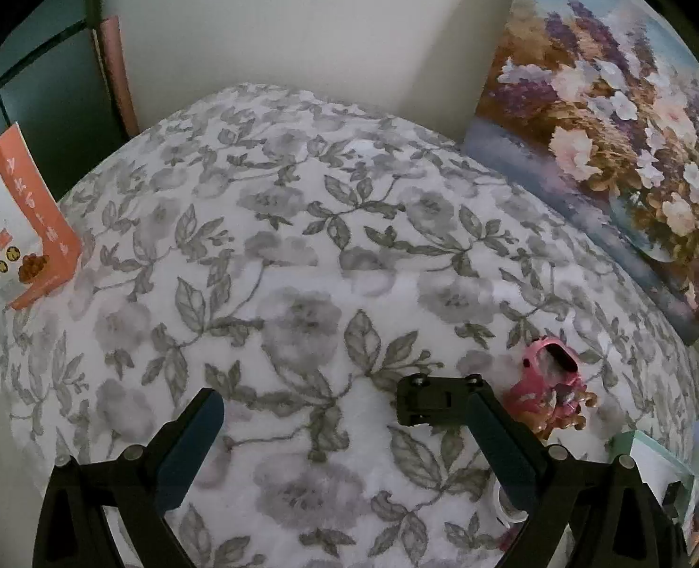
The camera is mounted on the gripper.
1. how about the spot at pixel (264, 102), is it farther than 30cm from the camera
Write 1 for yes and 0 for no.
1
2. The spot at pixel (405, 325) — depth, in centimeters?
about 22.2cm
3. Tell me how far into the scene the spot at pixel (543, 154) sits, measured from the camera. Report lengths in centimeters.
about 31.2cm
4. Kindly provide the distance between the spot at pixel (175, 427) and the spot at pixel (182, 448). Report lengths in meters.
about 0.008m
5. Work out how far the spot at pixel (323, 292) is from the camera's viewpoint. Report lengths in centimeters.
about 23.1cm
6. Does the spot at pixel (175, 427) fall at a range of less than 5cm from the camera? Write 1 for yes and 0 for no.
0
